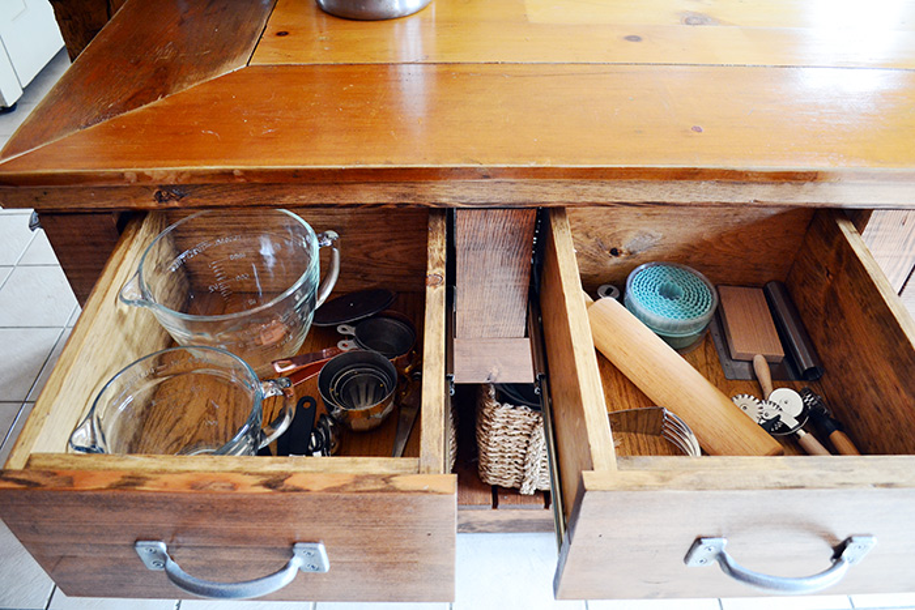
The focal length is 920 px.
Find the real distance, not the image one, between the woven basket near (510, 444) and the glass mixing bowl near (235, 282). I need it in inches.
18 inches
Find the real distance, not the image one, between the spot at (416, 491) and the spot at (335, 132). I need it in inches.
18 inches
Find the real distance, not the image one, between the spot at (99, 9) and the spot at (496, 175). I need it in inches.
41 inches
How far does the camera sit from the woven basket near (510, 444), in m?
1.38 meters
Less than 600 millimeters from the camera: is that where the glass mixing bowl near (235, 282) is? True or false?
false
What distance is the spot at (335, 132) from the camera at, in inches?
43 inches
